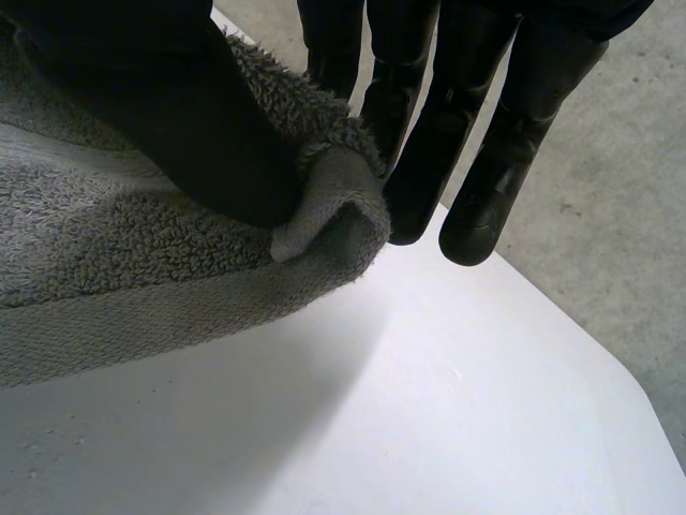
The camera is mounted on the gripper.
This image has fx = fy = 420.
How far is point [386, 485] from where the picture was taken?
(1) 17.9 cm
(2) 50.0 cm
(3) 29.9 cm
1
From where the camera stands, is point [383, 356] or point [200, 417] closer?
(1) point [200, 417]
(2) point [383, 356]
1
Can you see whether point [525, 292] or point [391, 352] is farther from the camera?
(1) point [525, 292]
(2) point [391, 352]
1
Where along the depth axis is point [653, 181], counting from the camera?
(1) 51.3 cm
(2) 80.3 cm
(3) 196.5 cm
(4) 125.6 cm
1
